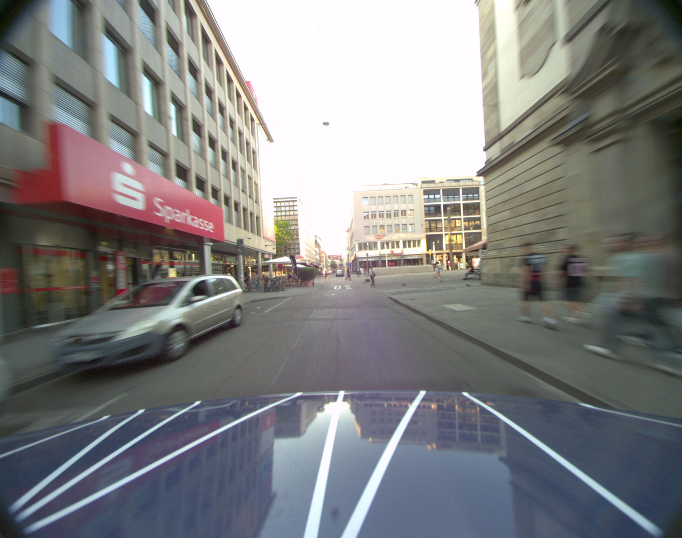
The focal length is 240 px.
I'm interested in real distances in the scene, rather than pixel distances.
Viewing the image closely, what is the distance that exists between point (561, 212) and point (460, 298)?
4806 mm

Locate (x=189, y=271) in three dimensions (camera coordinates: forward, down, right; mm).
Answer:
(19995, -22, -12781)

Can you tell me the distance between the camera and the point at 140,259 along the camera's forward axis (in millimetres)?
13148

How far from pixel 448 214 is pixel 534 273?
48.1 metres

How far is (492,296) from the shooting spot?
10283mm

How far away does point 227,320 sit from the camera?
649 centimetres

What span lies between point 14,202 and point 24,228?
191 cm

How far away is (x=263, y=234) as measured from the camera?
2575 cm

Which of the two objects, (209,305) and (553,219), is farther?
(553,219)

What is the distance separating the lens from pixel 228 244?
18.1 meters

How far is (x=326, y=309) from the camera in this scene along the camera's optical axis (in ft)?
33.2

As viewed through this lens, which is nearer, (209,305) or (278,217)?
(209,305)

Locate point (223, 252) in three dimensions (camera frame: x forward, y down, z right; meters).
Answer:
(23.47, -1.89, -11.65)

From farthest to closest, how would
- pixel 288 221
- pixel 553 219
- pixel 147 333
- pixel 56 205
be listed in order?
pixel 288 221 > pixel 553 219 > pixel 56 205 > pixel 147 333

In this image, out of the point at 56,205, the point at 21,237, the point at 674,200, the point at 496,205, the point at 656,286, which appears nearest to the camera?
the point at 656,286

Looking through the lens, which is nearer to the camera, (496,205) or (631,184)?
(631,184)

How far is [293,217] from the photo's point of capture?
53328 millimetres

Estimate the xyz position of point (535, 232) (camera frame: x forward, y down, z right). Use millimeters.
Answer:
(10117, -1654, 8171)

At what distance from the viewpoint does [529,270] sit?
4.89 m

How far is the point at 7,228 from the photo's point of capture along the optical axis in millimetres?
6822

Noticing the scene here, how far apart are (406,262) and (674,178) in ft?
178

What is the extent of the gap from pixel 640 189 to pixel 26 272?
16.0 metres

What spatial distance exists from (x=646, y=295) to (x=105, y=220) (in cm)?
1183
